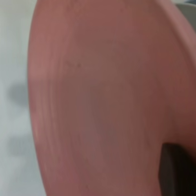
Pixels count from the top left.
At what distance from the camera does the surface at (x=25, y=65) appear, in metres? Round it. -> 0.34 m.
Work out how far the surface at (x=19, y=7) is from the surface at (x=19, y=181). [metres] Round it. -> 0.24 m.
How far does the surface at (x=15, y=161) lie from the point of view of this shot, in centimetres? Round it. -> 33 cm.
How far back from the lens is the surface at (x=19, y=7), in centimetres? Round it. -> 34 cm.
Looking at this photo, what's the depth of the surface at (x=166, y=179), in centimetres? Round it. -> 11 cm.
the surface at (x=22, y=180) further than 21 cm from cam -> Yes.
